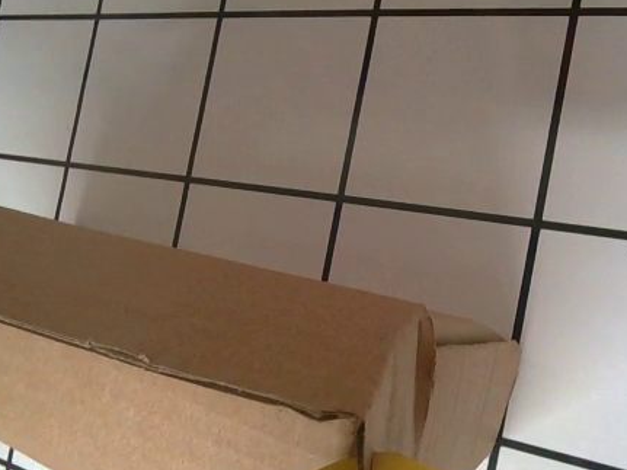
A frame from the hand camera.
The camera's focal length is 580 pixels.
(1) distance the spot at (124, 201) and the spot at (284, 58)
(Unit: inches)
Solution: 5.2 inches.
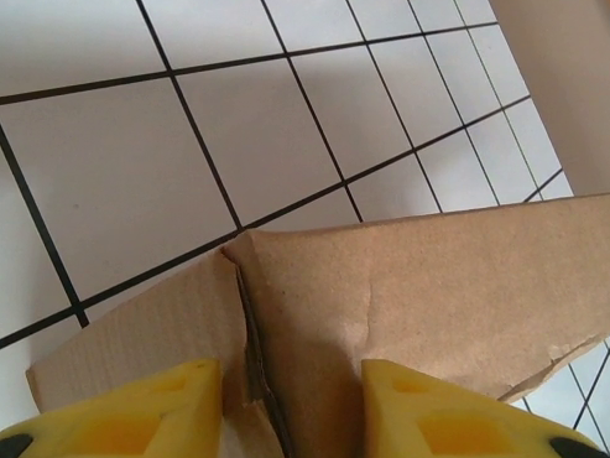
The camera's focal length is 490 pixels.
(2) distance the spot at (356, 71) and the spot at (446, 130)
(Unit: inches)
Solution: 4.7 inches.
